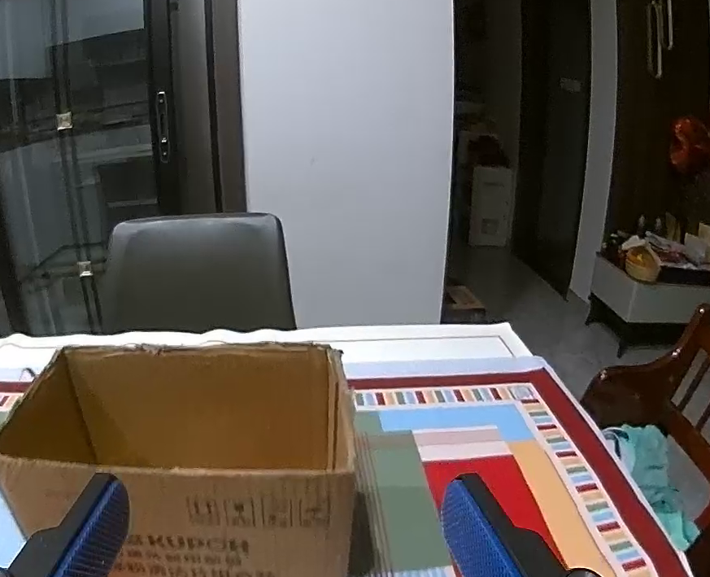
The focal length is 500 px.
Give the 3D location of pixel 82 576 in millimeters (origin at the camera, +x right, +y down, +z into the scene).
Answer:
(-49, 53, 71)

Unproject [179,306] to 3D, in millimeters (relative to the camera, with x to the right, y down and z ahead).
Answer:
(-343, 32, 943)

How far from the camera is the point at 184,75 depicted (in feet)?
4.334

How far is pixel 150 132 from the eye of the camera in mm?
1366

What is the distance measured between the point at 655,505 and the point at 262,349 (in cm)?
63.5

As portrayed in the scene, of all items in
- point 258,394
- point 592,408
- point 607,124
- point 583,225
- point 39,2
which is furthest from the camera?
point 583,225

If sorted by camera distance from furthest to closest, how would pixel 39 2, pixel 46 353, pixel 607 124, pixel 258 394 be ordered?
pixel 607 124 > pixel 39 2 > pixel 46 353 > pixel 258 394

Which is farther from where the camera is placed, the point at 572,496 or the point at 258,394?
the point at 572,496

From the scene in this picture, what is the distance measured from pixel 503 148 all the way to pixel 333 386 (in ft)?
11.568

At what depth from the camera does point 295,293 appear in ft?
4.945

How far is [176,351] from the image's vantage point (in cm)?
37.4

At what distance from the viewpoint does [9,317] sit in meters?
1.538

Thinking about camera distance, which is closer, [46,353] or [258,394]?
[258,394]

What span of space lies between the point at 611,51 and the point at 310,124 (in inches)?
69.24

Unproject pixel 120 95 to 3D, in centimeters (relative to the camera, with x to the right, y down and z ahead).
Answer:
(-68.5, -60.6, 132.8)

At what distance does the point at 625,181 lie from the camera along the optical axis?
223.5 cm

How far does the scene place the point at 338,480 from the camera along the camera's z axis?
25.2cm

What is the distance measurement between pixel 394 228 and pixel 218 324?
687 mm

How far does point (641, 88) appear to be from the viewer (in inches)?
80.53

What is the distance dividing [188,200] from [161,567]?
1.345 m

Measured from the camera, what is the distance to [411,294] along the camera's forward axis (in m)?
1.550

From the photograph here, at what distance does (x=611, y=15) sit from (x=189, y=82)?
6.679 feet
